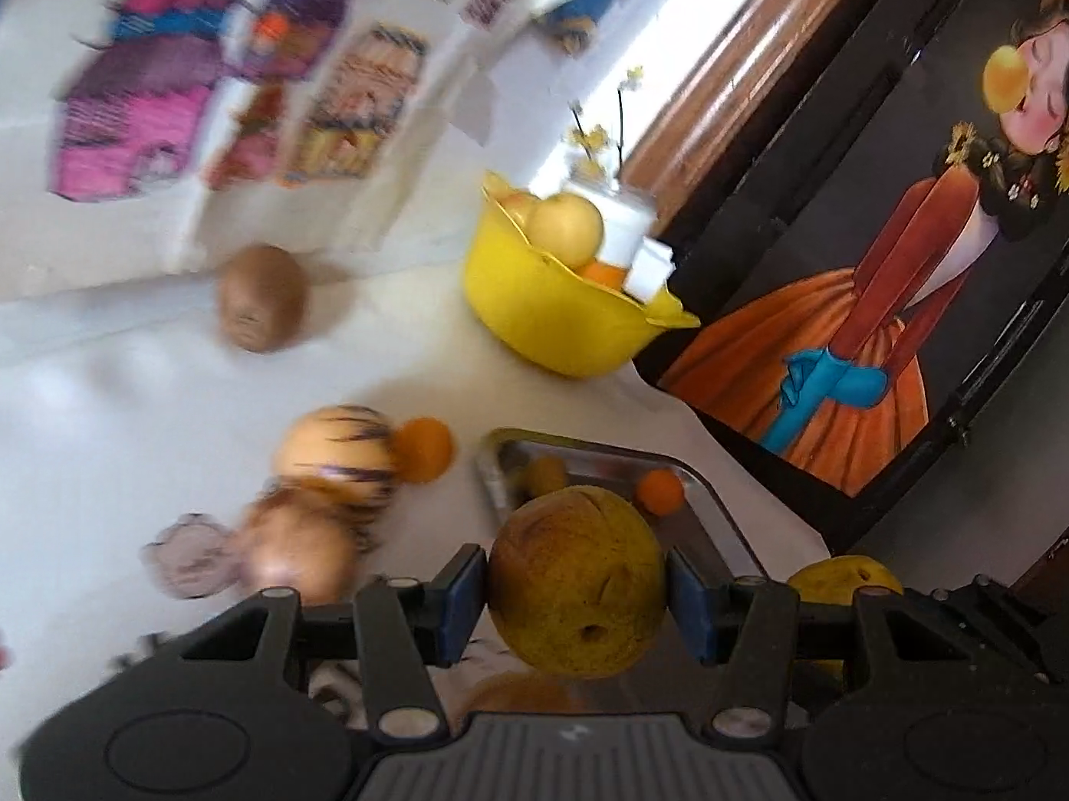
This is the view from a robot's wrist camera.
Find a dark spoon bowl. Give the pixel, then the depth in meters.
I don't see any dark spoon bowl in this image.

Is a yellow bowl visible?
yes

